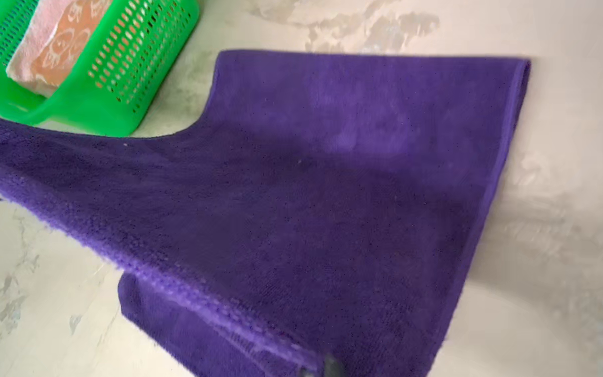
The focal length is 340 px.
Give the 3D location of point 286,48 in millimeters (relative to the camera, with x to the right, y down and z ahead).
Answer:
(-14, -135, 352)

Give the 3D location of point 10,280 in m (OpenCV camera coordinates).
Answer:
(-0.349, 0.105, 0.426)

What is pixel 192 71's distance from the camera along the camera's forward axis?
414 millimetres

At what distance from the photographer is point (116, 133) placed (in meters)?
0.406

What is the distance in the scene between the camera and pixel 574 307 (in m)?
0.171

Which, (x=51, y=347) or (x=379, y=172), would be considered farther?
(x=51, y=347)

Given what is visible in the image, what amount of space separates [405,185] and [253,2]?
0.300 m

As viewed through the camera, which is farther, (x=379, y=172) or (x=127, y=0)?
(x=127, y=0)

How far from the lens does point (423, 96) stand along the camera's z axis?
253 millimetres

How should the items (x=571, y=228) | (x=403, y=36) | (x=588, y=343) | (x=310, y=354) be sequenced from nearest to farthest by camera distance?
(x=310, y=354) < (x=588, y=343) < (x=571, y=228) < (x=403, y=36)

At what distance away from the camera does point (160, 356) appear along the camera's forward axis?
0.931ft

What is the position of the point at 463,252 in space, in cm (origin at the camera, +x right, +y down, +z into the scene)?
(9.9, 3.6, 19.9)

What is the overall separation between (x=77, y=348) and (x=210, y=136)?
22.6 centimetres

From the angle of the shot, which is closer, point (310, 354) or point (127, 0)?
point (310, 354)

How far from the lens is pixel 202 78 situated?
0.399m

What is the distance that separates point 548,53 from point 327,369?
0.828 ft

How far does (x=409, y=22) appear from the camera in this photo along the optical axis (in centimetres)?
29.2

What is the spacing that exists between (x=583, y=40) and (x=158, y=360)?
15.18 inches

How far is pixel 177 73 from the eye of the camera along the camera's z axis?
1.407ft

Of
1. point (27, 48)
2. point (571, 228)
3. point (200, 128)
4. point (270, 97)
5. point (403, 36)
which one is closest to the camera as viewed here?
point (571, 228)

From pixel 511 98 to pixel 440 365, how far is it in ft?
0.546

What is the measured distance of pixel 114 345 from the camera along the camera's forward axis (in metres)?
0.311

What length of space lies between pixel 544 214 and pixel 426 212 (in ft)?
0.219
